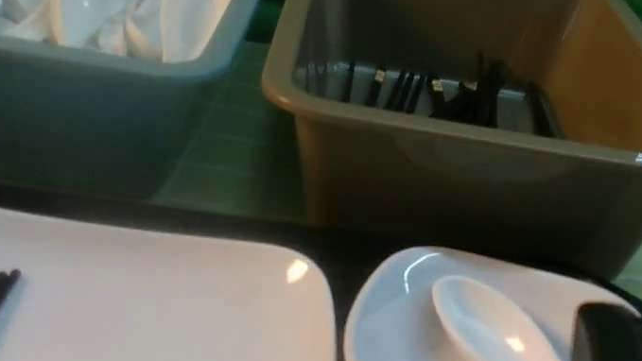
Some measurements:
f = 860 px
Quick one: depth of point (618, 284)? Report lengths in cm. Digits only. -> 44.3
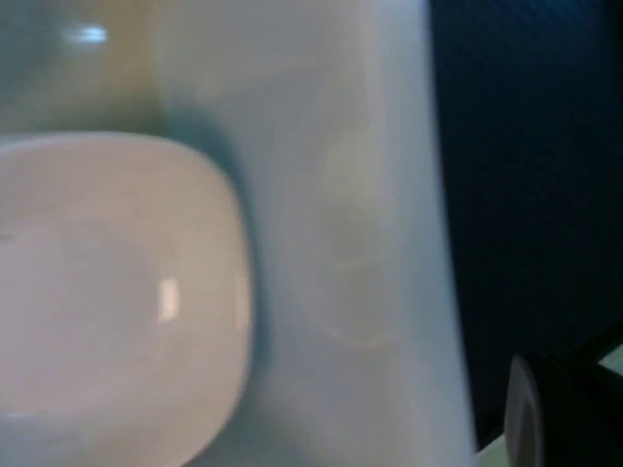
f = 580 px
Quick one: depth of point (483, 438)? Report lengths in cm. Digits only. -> 35.8
